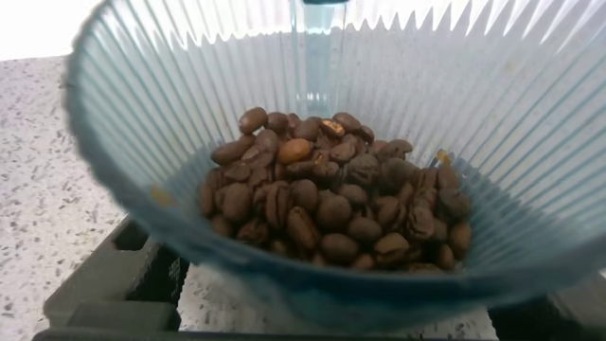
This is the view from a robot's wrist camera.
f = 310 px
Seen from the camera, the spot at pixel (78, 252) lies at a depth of 13.7 cm.
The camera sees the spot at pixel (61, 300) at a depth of 6.5 cm.
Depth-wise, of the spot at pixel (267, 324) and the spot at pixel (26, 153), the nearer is the spot at pixel (267, 324).
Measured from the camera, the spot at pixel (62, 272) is 13.2 cm away.
